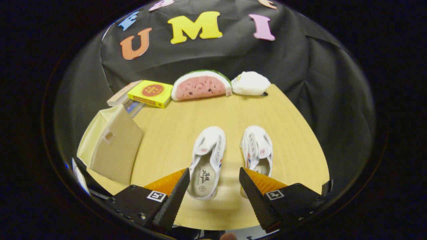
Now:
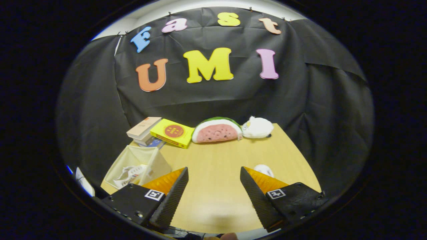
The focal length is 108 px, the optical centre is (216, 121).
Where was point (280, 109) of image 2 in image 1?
[277, 71]
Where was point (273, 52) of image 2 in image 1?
[268, 19]
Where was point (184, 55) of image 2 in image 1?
[168, 21]
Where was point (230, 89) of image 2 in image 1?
[219, 46]
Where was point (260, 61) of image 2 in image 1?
[253, 23]
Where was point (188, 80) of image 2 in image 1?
[172, 41]
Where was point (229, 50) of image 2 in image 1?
[217, 13]
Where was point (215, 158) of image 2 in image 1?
[195, 117]
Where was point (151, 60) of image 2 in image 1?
[135, 32]
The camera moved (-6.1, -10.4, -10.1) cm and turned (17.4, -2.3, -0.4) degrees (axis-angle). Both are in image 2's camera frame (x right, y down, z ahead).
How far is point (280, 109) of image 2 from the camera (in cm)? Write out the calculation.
In image 1: (277, 71)
Lens distortion: too large to triangulate
Estimated depth ≈ 84.0 cm
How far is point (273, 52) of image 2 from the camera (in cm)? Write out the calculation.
In image 1: (268, 19)
Lens distortion: too large to triangulate
Estimated depth ≈ 60.4 cm
